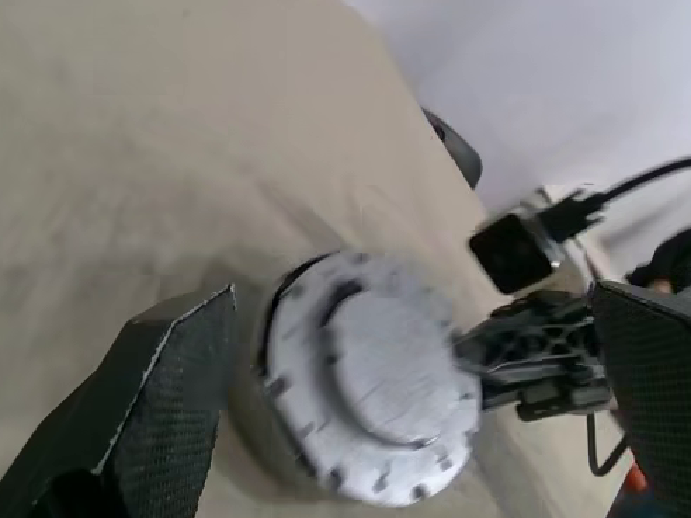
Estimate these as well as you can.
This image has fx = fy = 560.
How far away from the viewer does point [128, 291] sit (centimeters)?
Approximately 19.2 cm.
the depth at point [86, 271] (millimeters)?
Roughly 184 mm.
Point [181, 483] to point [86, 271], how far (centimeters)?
Straight line: 12.6 cm.
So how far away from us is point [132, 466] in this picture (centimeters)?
Depth: 6.3 cm.
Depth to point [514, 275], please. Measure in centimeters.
About 28.8 cm from the camera.
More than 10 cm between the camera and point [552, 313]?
Yes.
